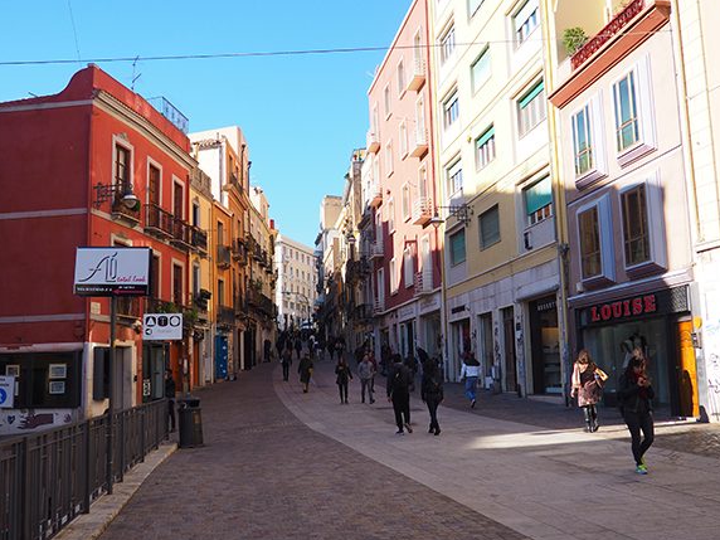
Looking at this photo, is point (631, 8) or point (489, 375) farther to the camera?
point (489, 375)

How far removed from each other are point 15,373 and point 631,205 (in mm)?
17888

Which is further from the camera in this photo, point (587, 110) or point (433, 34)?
point (433, 34)

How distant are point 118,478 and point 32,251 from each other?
48.3 feet

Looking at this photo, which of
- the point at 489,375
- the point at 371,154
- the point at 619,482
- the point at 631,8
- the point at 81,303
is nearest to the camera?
the point at 619,482

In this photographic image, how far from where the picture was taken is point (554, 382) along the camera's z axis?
2291 cm

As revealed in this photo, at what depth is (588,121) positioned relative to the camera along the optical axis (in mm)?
19803

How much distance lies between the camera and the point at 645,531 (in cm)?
664

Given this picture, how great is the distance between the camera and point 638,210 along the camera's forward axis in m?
17.6

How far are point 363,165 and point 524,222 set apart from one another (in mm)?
31748

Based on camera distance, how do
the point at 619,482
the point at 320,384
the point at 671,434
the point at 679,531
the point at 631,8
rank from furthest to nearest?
the point at 320,384 → the point at 631,8 → the point at 671,434 → the point at 619,482 → the point at 679,531

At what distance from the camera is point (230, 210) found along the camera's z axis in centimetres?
4376

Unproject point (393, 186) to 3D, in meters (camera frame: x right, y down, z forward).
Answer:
(1.84, -4.58, 42.23)

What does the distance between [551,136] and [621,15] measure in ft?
13.8

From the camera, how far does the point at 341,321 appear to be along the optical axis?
7574 cm

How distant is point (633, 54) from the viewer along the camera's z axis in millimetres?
17711

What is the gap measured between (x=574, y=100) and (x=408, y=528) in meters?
16.0

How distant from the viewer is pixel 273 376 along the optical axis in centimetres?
3939

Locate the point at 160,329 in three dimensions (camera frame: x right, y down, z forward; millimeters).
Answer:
(-4094, 1215, 15661)

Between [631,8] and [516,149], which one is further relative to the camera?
[516,149]

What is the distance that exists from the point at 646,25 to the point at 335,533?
1425cm

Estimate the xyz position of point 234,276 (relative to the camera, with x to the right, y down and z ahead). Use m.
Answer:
(-7.44, 0.38, 45.36)

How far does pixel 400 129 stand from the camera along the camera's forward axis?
39.8m
